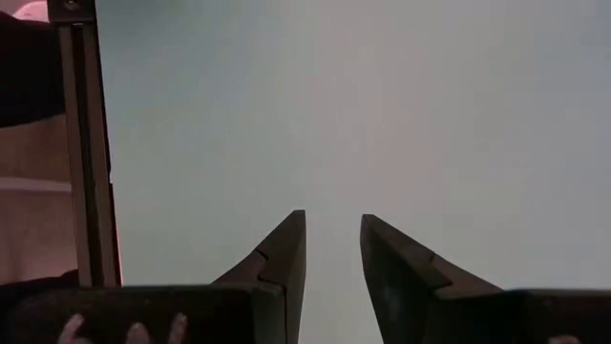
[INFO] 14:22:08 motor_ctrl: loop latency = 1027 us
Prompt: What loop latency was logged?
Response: The logged loop latency was 1027 us.

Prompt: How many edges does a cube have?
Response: Twelve edges

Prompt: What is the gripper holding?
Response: The gripper doesn't appear to be holding anything.

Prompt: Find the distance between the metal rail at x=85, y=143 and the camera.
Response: 18.3 cm.

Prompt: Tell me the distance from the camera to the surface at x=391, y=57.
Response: 21.0 cm.

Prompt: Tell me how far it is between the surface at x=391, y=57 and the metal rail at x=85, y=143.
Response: 20.2 cm.

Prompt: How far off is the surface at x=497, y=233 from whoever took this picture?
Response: 20.4 cm.

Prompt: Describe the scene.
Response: A plain, pale grey-green surface fills most of the view. A dark upright bar runs along the left side, with brownish and pinkish areas beyond it. Two dark gripper fingers reach in from the bottom edge.

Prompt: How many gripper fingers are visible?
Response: Two gripper fingers are visible.

